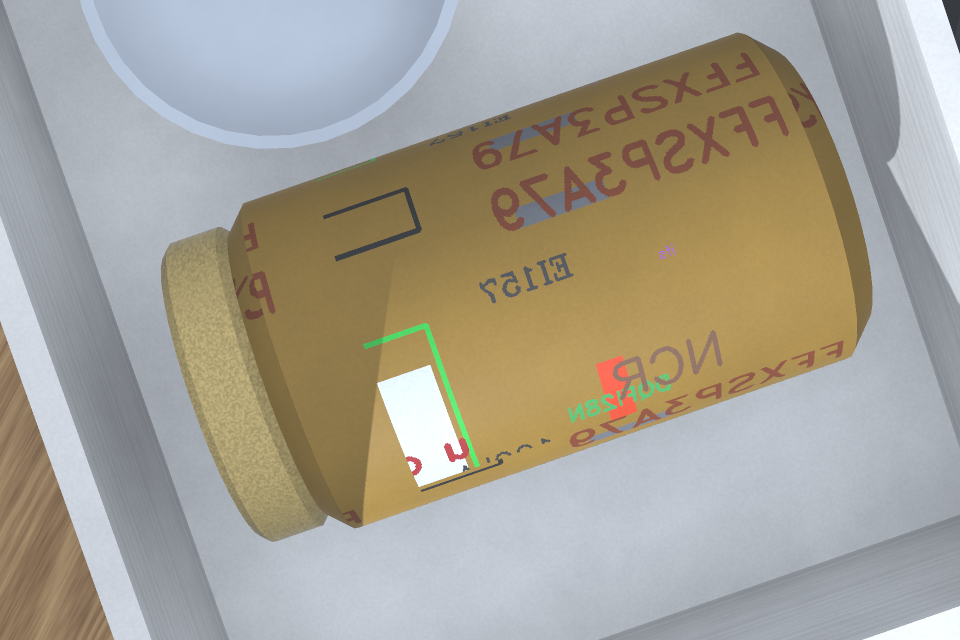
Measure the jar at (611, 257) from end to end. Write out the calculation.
Actual span ≈ 14.0 cm
Opposite edges: (192, 402), (846, 176)
Span in pixels = √((846 - 192)² + (402 - 176)²) = 692 px
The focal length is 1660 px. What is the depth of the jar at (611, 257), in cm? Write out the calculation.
Distance = focal length × actual span / span in pixels = 1660 × 14.0 / 692 = 33.6 cm
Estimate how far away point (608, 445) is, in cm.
40.8
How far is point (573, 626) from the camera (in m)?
0.41
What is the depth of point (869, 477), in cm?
40.9
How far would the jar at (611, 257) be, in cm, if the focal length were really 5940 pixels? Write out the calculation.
Distance = focal length × actual span / span in pixels = 5940 × 14.0 / 692 = 120.2 cm
